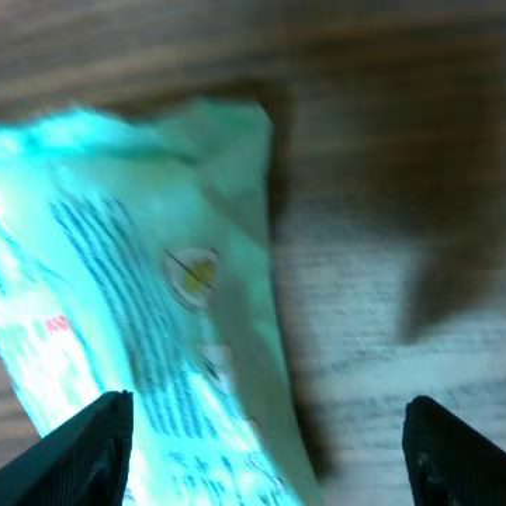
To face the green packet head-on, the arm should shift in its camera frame up.
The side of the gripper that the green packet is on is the left.
